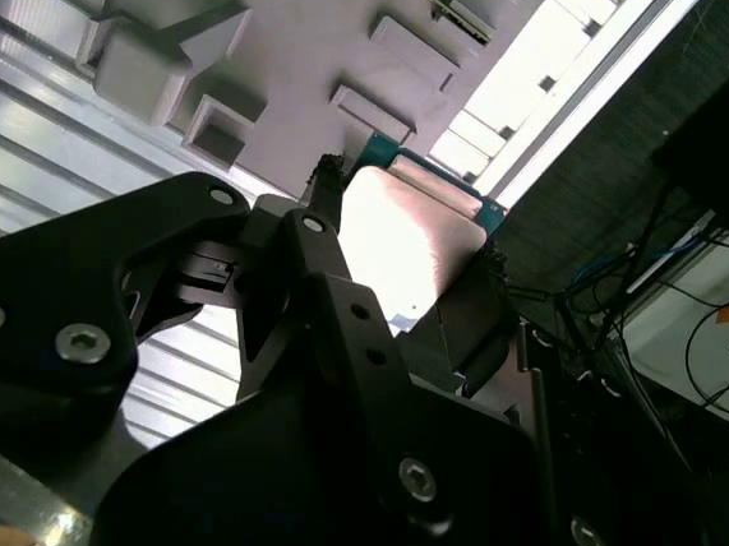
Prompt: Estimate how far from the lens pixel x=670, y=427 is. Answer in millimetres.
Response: 1599 millimetres

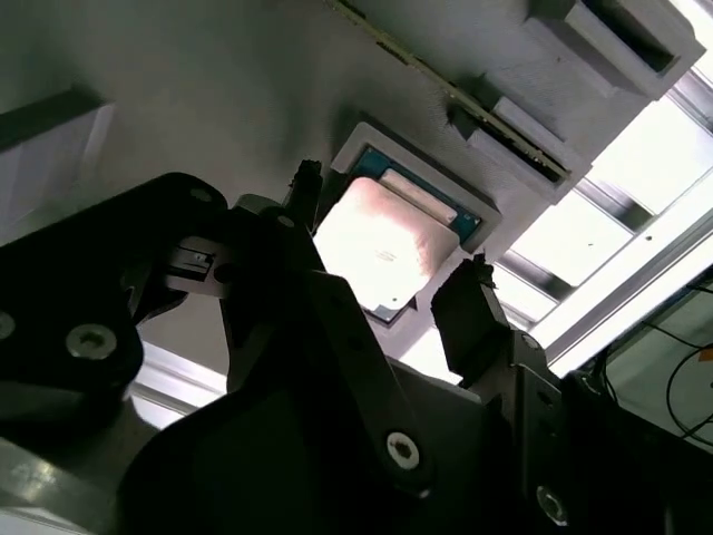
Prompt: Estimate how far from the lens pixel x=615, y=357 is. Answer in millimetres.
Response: 1154 millimetres

